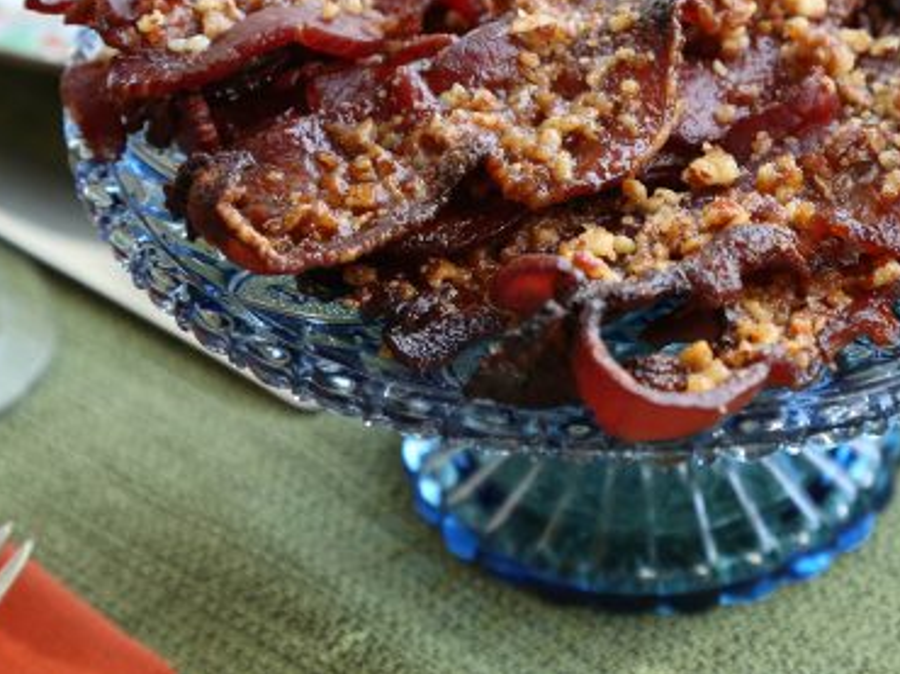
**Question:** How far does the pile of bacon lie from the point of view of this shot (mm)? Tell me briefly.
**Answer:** Looks like 531 mm.

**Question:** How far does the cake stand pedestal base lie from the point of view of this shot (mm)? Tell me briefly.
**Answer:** Looks like 609 mm.

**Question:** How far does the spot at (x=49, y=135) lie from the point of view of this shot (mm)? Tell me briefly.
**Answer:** Looks like 722 mm.

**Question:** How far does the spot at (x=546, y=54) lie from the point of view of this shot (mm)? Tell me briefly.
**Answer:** Looks like 541 mm.

